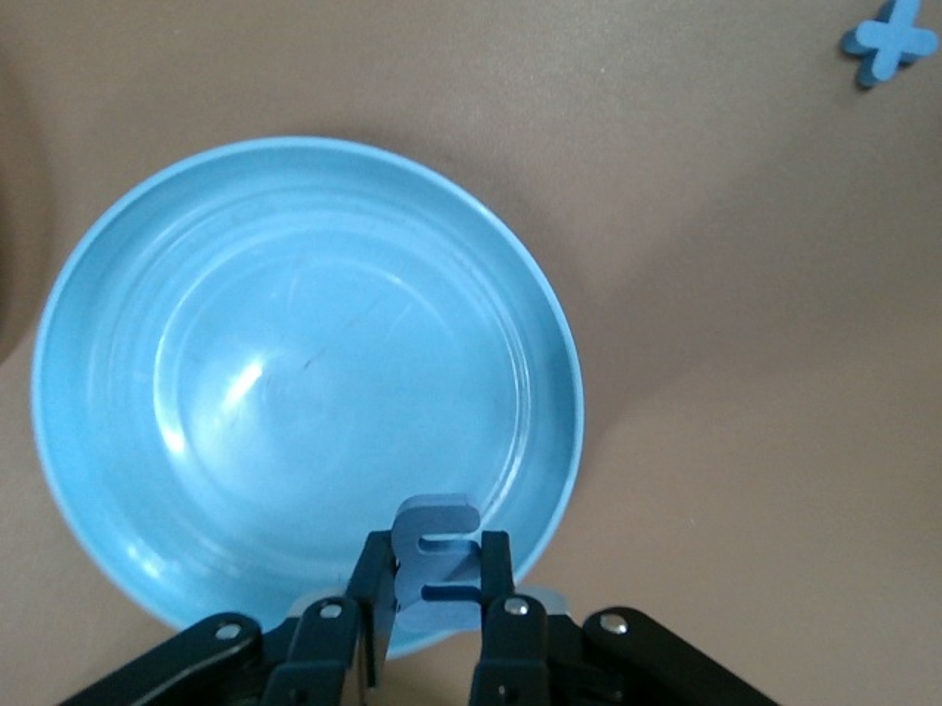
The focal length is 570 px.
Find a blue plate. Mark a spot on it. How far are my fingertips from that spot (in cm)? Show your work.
Where the fingertips would meet: at (436, 562), depth ≈ 16.4 cm
Blue plate: at (178, 368), depth ≈ 22.5 cm
Forward = object depth - fingertip depth = 22.5 - 16.4 = 6.1 cm
Right of the fingertips ≈ -10.7 cm
Down from the fingertips ≈ -5.5 cm
Total distance = √(forward² + right² + down²) = √(6.1² + (-10.7)² + (-5.5)²) = 13.5 cm
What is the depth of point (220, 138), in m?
0.214
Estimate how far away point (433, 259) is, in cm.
21.6
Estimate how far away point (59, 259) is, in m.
0.220
